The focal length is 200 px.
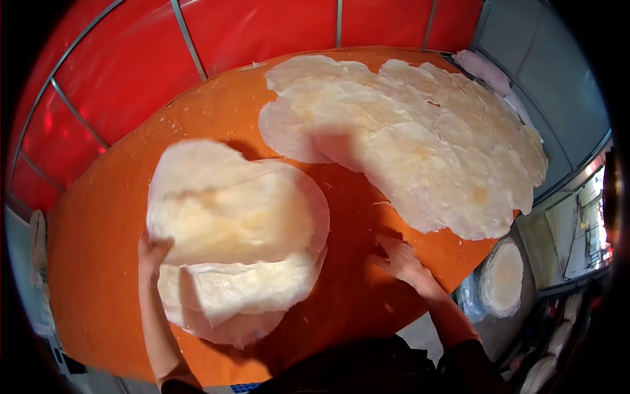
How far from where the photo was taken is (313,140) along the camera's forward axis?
0.615 m

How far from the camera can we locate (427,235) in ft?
1.596

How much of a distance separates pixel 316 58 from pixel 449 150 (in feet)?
2.458

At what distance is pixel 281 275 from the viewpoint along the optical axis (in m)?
0.433

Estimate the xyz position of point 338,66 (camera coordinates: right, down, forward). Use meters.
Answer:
(0.125, -0.617, 0.792)

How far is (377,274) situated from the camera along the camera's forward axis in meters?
0.448

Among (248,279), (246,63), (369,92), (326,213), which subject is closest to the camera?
(248,279)

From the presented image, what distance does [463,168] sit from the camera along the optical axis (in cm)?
58.6

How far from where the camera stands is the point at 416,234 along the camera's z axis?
1.610 ft

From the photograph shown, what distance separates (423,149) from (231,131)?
66.7 cm

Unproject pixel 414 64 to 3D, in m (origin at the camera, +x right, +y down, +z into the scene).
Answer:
(0.648, -0.850, 0.943)

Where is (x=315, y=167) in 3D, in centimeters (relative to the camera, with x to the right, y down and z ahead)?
(1.0, -8.9, 57.7)

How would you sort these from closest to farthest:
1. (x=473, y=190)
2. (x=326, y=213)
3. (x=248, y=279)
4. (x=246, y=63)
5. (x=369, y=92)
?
(x=248, y=279)
(x=326, y=213)
(x=473, y=190)
(x=369, y=92)
(x=246, y=63)

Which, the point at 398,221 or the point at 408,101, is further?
the point at 408,101

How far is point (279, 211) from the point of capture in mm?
449

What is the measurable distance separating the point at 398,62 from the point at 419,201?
877 mm

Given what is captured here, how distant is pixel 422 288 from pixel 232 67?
118.9 cm

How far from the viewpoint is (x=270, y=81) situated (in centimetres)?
74.5

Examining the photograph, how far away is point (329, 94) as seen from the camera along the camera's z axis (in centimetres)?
68.9

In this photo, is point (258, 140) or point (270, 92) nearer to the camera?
point (258, 140)

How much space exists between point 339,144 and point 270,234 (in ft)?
1.188

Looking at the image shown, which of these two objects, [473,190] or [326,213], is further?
[473,190]

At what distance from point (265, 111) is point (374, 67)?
653 mm
